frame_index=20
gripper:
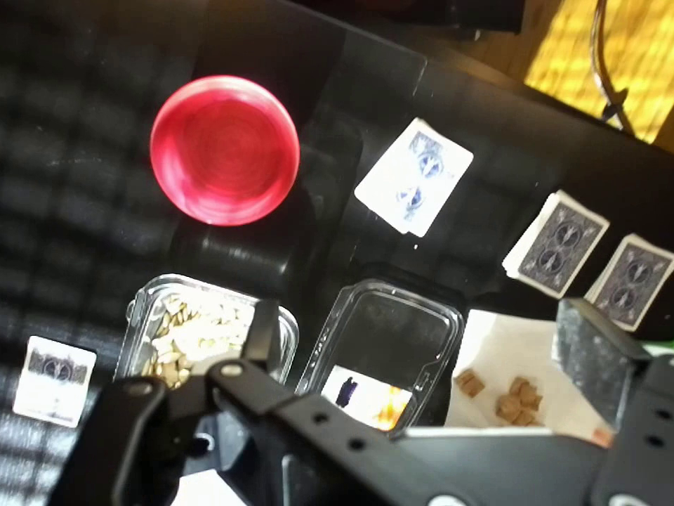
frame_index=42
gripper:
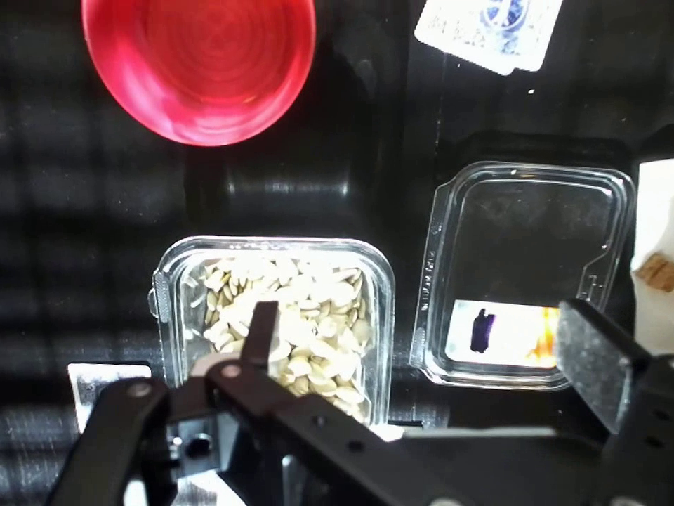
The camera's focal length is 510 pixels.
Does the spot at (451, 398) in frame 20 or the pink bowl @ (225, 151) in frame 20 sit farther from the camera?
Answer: the spot at (451, 398) in frame 20
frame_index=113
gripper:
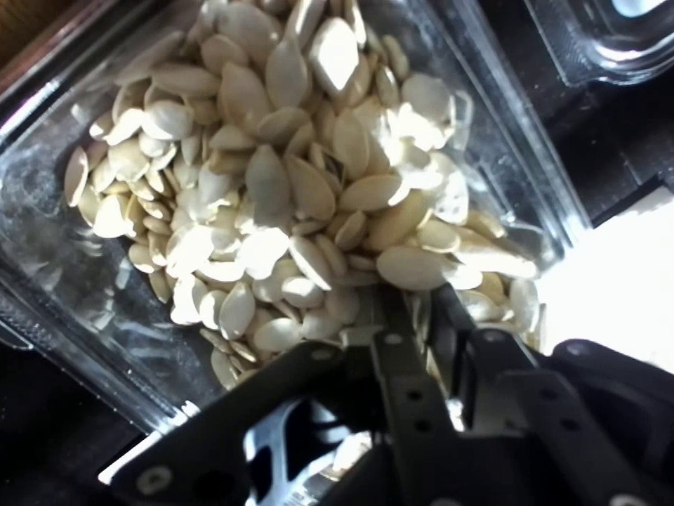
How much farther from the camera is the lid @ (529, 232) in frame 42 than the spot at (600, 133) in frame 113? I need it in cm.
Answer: 15.8 cm
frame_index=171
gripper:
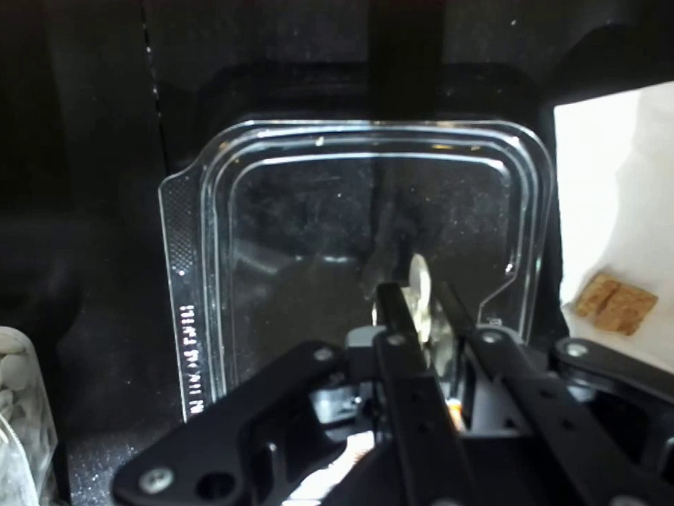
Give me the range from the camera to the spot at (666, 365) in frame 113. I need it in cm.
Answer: 26.3 cm
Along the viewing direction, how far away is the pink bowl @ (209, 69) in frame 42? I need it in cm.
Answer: 32.2 cm
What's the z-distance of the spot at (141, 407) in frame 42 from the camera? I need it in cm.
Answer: 10.0 cm
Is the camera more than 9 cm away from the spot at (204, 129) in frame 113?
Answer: yes
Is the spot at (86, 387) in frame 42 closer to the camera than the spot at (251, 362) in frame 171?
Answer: no
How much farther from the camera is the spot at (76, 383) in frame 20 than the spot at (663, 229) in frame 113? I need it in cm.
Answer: 30.1 cm
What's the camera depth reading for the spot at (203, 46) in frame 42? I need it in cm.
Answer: 31.7 cm
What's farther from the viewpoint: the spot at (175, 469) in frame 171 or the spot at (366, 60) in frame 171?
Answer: the spot at (366, 60) in frame 171
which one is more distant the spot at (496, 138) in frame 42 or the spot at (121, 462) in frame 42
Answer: the spot at (496, 138) in frame 42
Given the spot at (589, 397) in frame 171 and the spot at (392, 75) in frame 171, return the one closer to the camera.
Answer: the spot at (589, 397) in frame 171
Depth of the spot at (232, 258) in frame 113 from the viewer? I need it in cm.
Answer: 16.3 cm
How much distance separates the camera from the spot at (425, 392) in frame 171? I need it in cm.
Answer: 9.9 cm
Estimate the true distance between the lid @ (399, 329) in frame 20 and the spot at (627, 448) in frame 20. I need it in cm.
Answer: 44.9 cm
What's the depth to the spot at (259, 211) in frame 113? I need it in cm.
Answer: 15.0 cm
